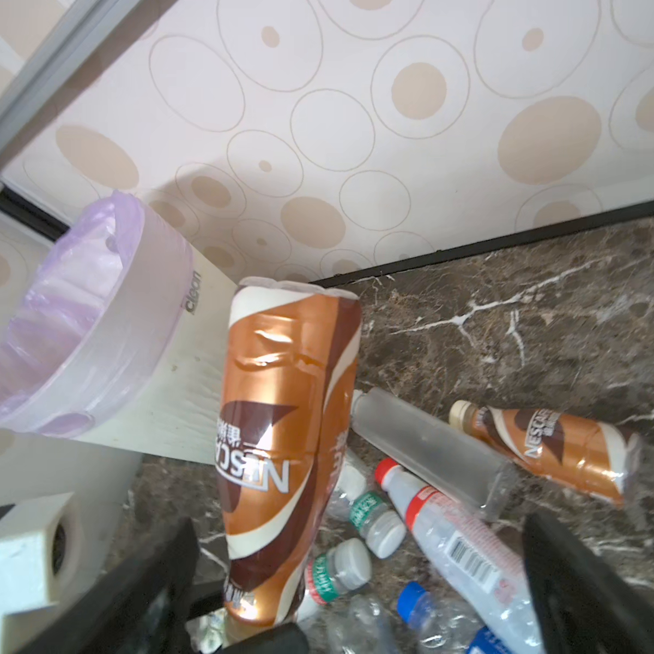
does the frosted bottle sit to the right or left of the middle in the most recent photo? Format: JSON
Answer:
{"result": "right"}
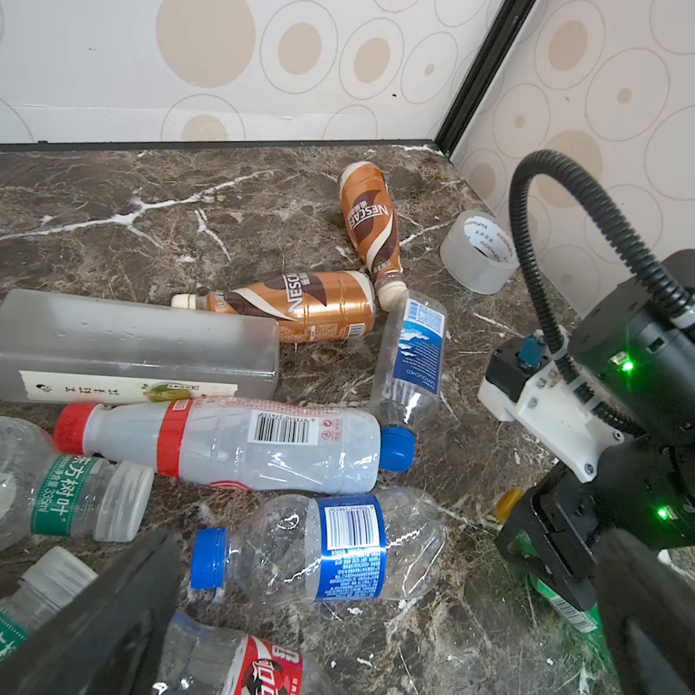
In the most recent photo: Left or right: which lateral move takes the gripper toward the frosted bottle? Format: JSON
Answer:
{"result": "left"}
